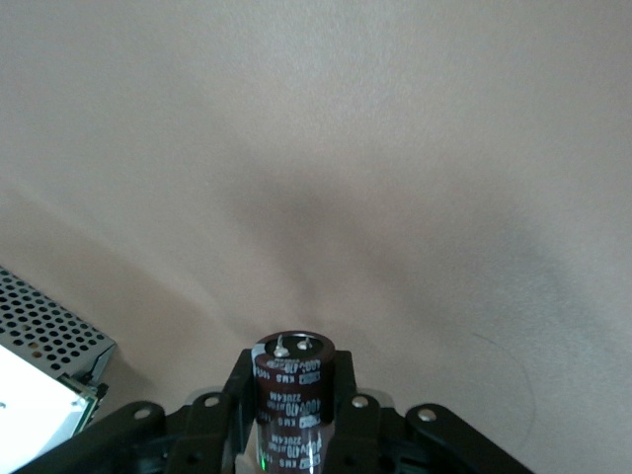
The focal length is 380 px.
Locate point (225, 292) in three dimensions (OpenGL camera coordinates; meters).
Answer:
(-0.047, -0.026, -0.192)

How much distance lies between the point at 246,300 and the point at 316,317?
0.118ft

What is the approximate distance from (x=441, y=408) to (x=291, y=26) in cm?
15.4

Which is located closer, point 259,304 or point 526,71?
point 526,71

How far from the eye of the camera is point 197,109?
0.565 ft

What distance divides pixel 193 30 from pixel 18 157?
112mm

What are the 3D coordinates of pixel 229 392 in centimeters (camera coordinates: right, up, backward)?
(-2.9, -5.0, -12.5)

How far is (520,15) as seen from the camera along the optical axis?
0.145 meters

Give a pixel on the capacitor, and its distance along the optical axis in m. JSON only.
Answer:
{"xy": [292, 391], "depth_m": 0.129}

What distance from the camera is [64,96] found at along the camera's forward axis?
180 millimetres

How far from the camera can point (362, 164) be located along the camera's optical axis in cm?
16.7

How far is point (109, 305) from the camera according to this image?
0.670 feet

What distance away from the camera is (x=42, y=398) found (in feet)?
0.578

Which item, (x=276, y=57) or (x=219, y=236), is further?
(x=219, y=236)

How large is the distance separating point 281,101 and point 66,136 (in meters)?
0.109

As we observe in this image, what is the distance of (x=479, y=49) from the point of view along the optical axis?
0.150 meters

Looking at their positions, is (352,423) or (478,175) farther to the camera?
(478,175)

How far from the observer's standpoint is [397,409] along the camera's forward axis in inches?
7.62
